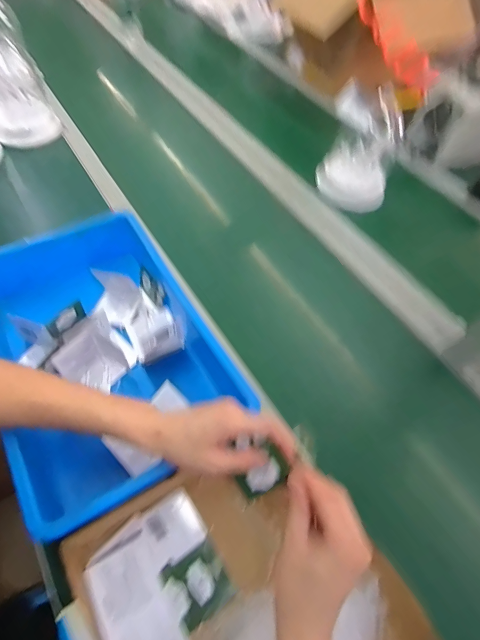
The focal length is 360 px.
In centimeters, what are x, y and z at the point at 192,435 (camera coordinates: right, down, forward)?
(-4.8, 11.5, 35.5)

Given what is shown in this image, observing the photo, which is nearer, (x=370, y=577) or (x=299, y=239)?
(x=370, y=577)

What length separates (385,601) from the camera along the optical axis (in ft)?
1.204

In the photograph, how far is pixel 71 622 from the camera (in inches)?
14.25

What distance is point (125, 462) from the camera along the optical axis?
42.5 cm

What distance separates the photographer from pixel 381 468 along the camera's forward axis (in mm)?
540

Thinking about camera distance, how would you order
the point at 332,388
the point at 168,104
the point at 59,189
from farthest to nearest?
the point at 168,104, the point at 59,189, the point at 332,388

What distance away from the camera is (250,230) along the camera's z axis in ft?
2.705

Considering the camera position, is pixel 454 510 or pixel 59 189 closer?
pixel 454 510

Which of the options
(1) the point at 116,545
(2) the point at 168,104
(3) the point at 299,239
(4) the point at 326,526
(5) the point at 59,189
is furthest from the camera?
(2) the point at 168,104

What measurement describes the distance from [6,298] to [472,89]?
104.0 centimetres

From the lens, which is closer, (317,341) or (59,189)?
(317,341)

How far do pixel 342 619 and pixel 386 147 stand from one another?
31.62 inches

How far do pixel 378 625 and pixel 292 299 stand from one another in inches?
21.97

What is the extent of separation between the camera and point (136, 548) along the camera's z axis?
0.399 meters

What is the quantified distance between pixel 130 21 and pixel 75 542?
1467 millimetres

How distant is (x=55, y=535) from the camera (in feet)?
1.103

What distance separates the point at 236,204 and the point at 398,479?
0.633m

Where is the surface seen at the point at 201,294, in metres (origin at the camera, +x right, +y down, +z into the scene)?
(-0.092, -0.060, 0.843)

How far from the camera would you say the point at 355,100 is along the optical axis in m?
0.697

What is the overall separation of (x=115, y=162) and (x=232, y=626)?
3.573 feet

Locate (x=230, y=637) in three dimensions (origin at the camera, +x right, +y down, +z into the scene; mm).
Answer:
(-11, 321, 358)

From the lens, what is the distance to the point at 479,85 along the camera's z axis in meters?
0.833
